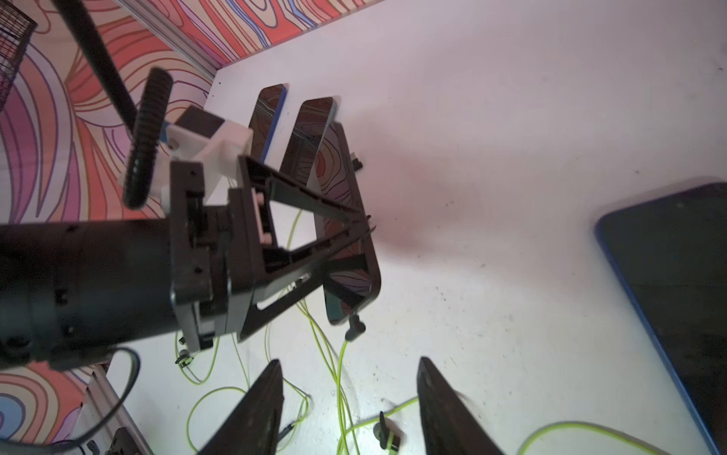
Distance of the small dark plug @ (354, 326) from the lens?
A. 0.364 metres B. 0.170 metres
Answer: B
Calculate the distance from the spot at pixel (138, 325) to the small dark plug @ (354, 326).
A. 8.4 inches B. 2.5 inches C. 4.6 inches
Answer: C
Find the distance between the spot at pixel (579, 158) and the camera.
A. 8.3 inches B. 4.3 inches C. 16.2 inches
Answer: A
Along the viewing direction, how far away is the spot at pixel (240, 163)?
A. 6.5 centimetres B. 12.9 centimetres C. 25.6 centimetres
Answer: B
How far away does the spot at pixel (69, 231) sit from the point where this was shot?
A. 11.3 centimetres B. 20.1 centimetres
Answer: A
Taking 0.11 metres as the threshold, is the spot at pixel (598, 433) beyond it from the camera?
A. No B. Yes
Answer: B
